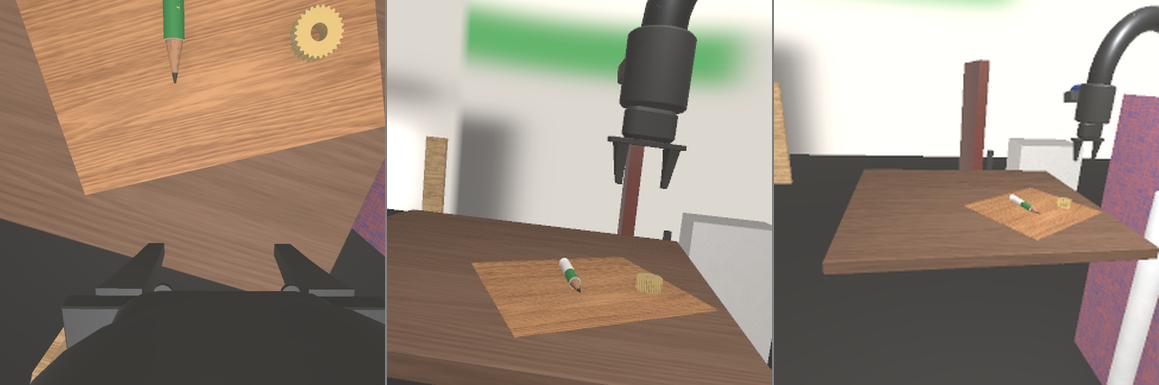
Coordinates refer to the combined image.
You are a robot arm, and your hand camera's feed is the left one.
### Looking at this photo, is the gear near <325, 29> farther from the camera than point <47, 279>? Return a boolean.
False

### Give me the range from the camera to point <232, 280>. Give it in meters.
Around 0.324 m.

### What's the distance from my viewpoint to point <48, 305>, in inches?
Around 55.8 in.

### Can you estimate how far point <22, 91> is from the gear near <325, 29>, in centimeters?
Around 26.8 cm.

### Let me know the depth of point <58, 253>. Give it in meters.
Around 1.344 m.

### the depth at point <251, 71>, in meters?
Around 0.267 m.

